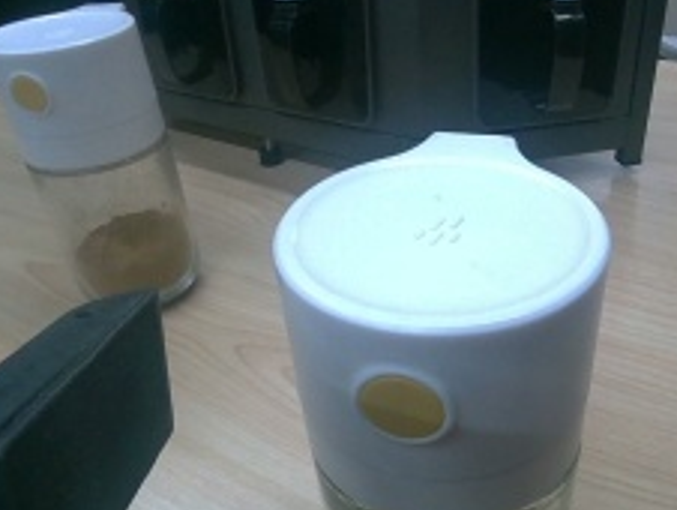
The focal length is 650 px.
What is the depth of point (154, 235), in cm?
29.6
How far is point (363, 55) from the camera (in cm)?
35.8
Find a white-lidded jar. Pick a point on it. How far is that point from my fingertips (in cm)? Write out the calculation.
Where the fingertips would meet: pixel (452, 308), depth ≈ 11.2 cm
White-lidded jar: pixel (64, 58), depth ≈ 24.1 cm
Forward = object depth - fingertip depth = 24.1 - 11.2 = 12.9 cm
Right of the fingertips ≈ -13.4 cm
Down from the fingertips ≈ -8.5 cm
Distance = sqrt(forward^2 + right^2 + down^2) = sqrt(12.9^2 + (-13.4)^2 + (-8.5)^2) = 20.5 cm
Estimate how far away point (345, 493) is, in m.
0.127
